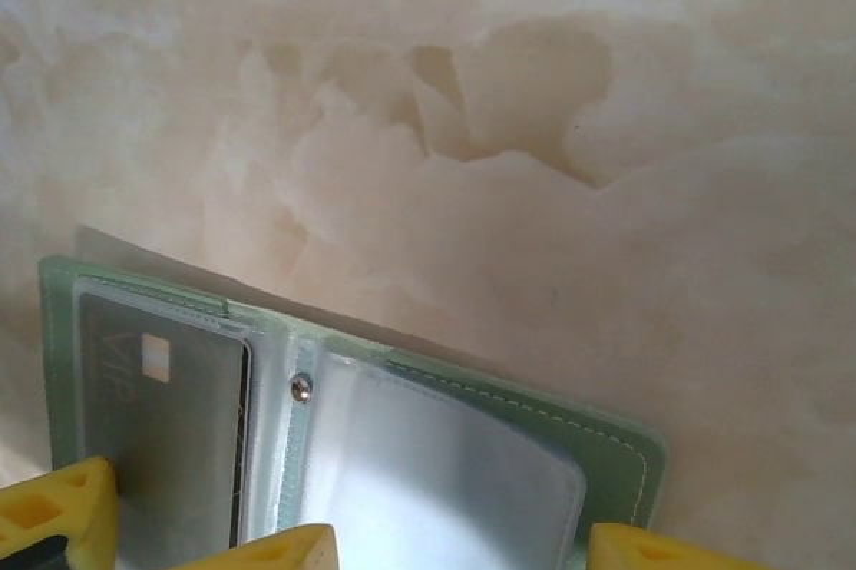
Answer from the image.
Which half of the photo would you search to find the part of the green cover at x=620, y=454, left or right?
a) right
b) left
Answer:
a)
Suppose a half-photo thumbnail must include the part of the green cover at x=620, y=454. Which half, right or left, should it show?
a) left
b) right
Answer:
b)
